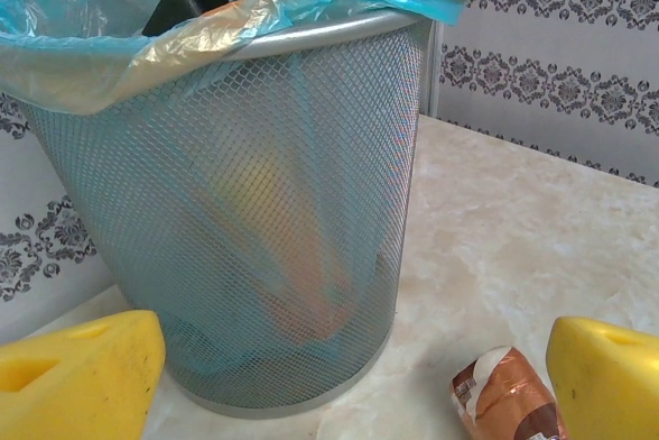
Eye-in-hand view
how far do my fingers have to go to hit the brown-labelled bottle near (510, 399), each way
Report lengths in cm. -> right 9.7, down 17.0, forward 11.4
What left-right shift would put the TCP in line with the bin near (269, 205), in cm? -> left 4.1
Along the direction of approach, how far does the bin near (269, 205) lie ahead of the tips, in cm? Just the number. -> 11.6
